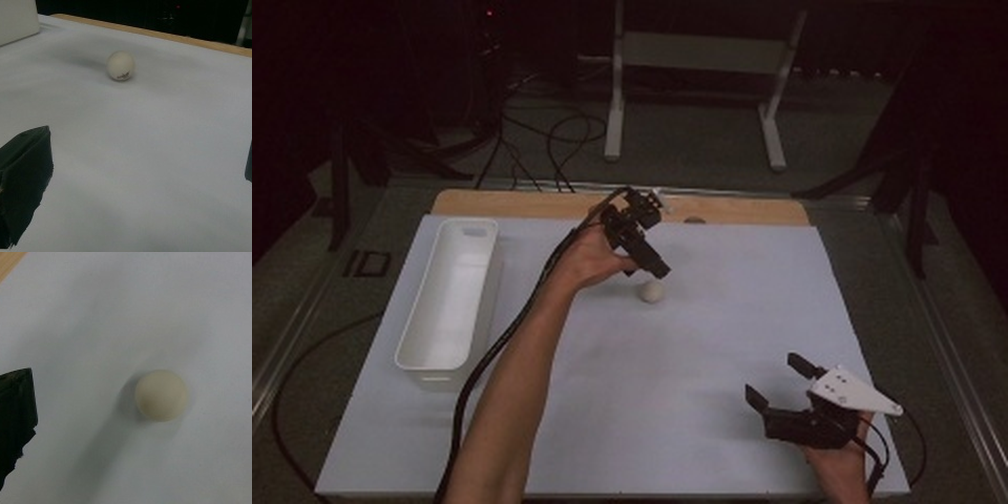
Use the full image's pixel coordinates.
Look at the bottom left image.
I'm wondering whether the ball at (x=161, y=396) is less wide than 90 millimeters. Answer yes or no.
Yes.
